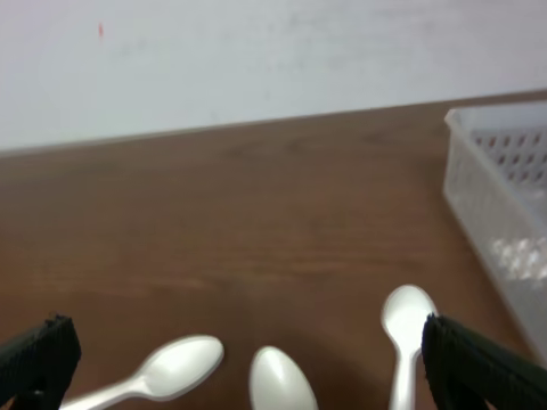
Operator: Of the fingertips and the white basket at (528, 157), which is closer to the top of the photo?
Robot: The white basket at (528, 157)
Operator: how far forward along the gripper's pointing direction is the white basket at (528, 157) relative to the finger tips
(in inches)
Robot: 10.7 in
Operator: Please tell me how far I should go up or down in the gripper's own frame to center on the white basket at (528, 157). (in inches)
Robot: Down: 1.7 in
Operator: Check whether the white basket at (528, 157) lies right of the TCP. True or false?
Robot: True
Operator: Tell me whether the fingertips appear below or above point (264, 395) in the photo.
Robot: Above
